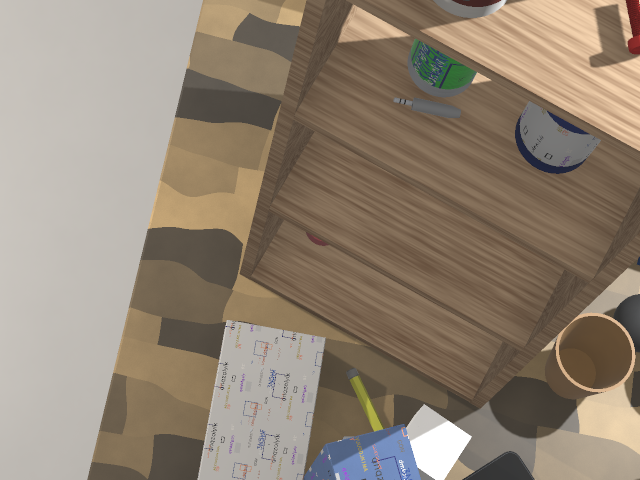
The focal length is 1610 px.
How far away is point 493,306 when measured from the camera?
1337mm

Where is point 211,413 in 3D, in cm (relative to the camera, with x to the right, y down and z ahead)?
(-9.9, 15.8, 146.6)

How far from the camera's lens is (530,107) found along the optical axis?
1116 millimetres

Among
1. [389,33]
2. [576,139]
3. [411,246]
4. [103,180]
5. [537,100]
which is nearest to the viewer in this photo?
[537,100]

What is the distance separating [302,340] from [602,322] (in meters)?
0.28

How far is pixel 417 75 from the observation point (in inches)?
45.29

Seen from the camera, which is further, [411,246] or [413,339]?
[413,339]

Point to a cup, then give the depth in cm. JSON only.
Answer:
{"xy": [590, 357], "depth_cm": 155.9}

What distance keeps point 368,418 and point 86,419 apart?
68.1 cm

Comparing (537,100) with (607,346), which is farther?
(607,346)

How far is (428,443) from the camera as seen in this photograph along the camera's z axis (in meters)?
1.47

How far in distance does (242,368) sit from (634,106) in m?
0.62

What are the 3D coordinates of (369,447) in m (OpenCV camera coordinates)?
(0.040, 0.169, 1.306)

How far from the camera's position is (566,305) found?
120.2 cm

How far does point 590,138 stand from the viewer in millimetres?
1089

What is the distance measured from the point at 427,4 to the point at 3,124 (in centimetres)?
134.7

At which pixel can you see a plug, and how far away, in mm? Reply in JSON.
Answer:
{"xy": [431, 107], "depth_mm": 1148}

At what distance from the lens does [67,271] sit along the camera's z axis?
7.057 feet

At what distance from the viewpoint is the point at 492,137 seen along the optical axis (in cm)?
115.7
